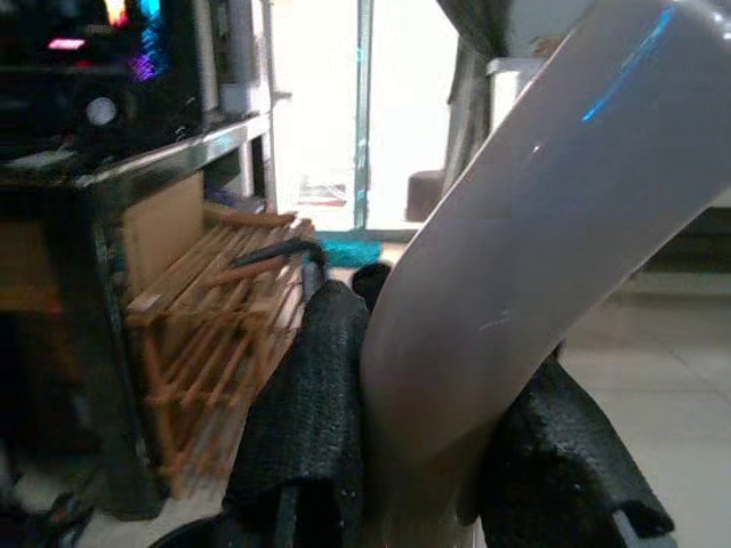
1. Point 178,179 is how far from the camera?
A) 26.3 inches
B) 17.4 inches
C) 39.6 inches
C) 39.6 inches
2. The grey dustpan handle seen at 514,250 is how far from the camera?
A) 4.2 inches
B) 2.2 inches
B) 2.2 inches
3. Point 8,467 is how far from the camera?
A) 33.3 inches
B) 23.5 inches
A) 33.3 inches
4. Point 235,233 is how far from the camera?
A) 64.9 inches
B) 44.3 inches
B) 44.3 inches
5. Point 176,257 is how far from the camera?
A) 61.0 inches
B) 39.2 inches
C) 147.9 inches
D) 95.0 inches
B) 39.2 inches
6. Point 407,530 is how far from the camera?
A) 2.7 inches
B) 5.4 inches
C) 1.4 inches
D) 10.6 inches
A) 2.7 inches
